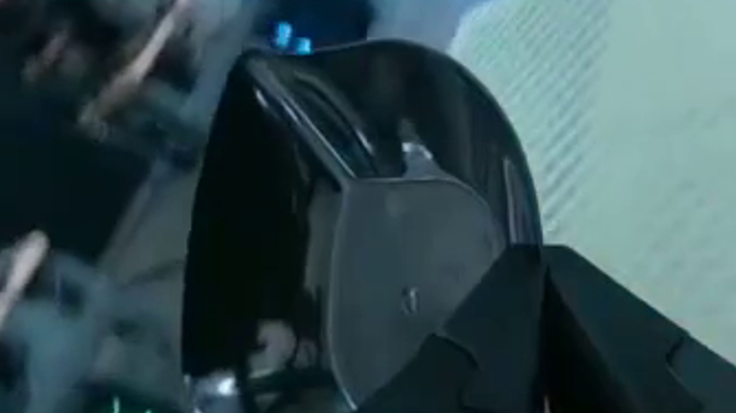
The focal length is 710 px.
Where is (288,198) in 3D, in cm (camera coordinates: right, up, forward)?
(-1.6, 0.2, 15.9)

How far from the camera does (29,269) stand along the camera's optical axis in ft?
8.589

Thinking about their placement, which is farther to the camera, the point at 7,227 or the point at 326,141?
the point at 7,227

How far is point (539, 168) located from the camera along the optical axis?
0.312 m

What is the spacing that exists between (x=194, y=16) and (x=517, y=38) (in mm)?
3921

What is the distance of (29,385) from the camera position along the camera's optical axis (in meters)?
2.926

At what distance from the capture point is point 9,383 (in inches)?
114.76

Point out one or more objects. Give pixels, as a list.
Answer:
- roundish black plate (339, 231)

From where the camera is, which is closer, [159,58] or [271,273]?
[271,273]

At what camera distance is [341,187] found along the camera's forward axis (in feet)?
0.478

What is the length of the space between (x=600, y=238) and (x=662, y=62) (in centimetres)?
8.2

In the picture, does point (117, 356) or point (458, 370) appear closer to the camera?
point (458, 370)

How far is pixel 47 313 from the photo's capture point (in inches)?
119.90

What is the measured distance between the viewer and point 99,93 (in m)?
3.920

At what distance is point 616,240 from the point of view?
0.252 meters

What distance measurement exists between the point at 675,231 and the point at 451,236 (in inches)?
5.27

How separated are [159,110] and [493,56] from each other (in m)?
3.762

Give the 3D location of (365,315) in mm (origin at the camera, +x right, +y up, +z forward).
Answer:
(0, -20, 138)
